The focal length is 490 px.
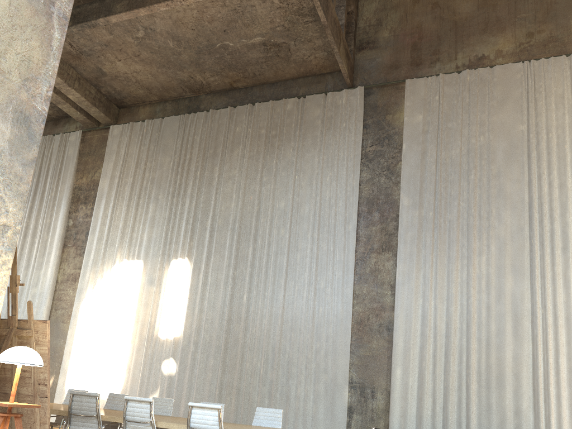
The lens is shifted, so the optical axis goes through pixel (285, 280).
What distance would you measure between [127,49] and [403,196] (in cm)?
784

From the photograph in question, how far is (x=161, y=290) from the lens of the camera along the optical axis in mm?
12377

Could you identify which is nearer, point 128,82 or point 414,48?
point 414,48

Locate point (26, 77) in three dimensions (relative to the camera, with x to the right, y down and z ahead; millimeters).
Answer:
(-1795, -1404, 3396)

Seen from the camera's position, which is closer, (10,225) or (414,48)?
(10,225)

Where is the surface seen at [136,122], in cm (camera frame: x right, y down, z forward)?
(-440, -466, 1440)

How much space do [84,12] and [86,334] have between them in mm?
7653

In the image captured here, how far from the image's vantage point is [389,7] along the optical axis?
12.4 metres

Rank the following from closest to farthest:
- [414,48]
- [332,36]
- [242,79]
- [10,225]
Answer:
[10,225]
[332,36]
[414,48]
[242,79]

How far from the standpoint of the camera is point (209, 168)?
12.9 meters

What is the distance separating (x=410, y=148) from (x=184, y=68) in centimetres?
631

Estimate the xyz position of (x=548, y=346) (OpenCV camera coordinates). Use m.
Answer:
(4.77, 1.18, 8.93)

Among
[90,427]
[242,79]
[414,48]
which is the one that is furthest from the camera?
[242,79]

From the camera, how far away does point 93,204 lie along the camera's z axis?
1432cm

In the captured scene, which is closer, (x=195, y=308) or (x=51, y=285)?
(x=195, y=308)

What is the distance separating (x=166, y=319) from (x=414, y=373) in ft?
20.0

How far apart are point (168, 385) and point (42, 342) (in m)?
8.29

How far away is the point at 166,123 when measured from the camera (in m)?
13.9

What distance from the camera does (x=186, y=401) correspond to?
1131cm

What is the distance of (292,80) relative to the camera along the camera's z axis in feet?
42.2

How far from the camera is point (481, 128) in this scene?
10.5 metres

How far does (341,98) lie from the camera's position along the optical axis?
39.4 ft

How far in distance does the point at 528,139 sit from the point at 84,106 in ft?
38.3
